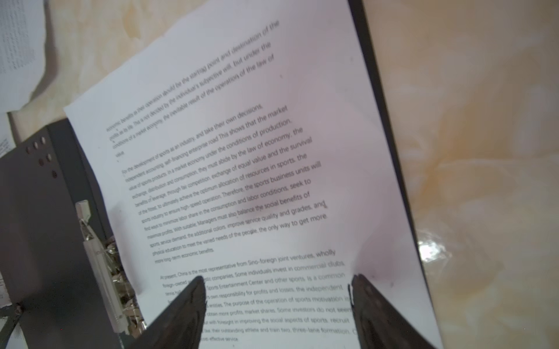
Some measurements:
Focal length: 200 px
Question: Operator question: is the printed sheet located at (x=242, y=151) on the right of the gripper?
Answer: No.

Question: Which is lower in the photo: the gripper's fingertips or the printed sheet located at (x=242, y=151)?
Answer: The gripper's fingertips.

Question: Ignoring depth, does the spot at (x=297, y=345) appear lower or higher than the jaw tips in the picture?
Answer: Lower.

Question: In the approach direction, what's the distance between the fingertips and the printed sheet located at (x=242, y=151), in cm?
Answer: 4.7

